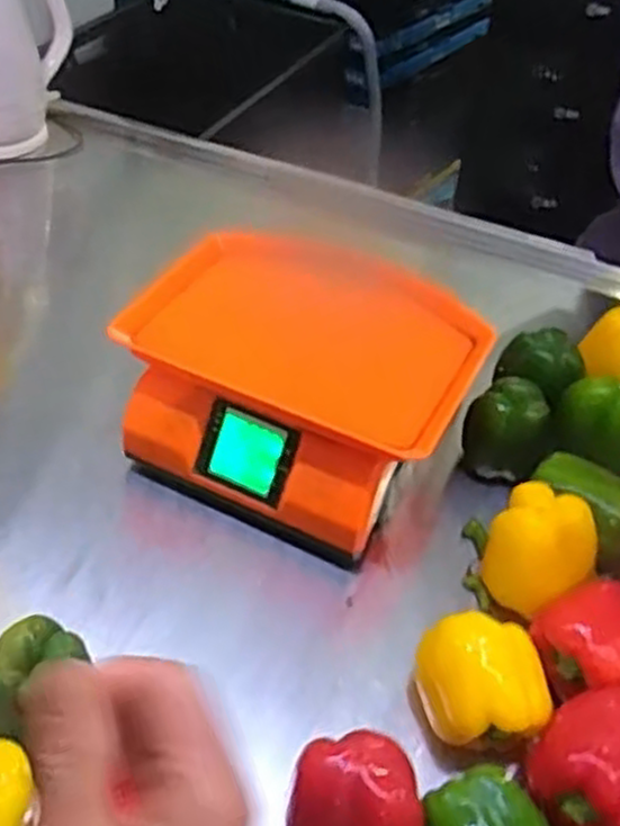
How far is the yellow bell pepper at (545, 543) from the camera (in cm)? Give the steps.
Opposite edges: (529, 481), (529, 621)
Real size: about 10.8 cm
Size in pixels = 621 - 481 = 140 px
Focal length: about 850 px
Depth = focal length * real size / size in pixels = 850 * 10.8 / 140 = 65.6 cm
